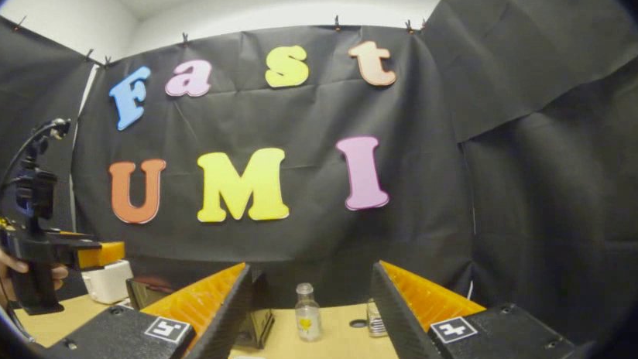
Work out which of the spot at <289, 108> and the spot at <462, 258> is closer to the camera.
(1) the spot at <289, 108>
(2) the spot at <462, 258>
(2)
Is distance camera to the spot at <372, 313> smaller than 70 cm?
(1) Yes
(2) No
(1)
Is the spot at <309, 131> less than 70 cm from the camera?
(1) Yes
(2) No
(2)
Roughly how far is the spot at <357, 78> from the spot at <462, 258> in the actual scene?
(1) 48.1 cm
(2) 188.0 cm
(3) 95.1 cm
(4) 371.6 cm
(3)
What's the depth to the spot at <386, 63>?
(1) 40.5 cm
(2) 102.0 cm
(3) 64.3 cm
(4) 25.5 cm
(2)
i need the depth for the spot at <357, 78>
(1) 173.6 cm
(2) 100.4 cm
(3) 58.0 cm
(2)
